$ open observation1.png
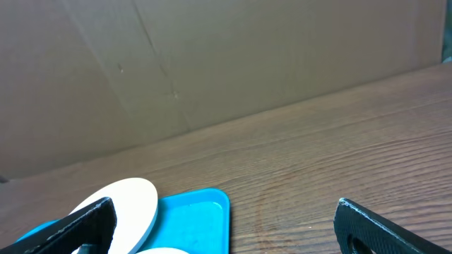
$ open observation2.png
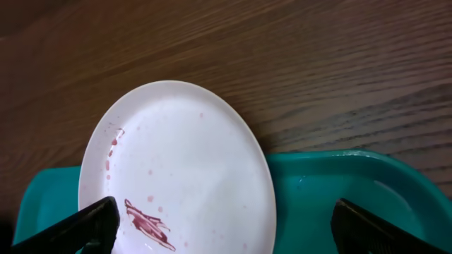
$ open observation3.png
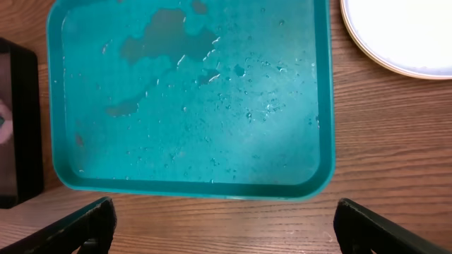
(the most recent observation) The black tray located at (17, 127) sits 41.4 cm from the gripper's fingertips.
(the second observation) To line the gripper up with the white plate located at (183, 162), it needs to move 3.5 cm left.
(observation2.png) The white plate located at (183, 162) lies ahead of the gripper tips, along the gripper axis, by 9.2 cm.
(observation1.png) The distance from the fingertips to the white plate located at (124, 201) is 39.1 cm.
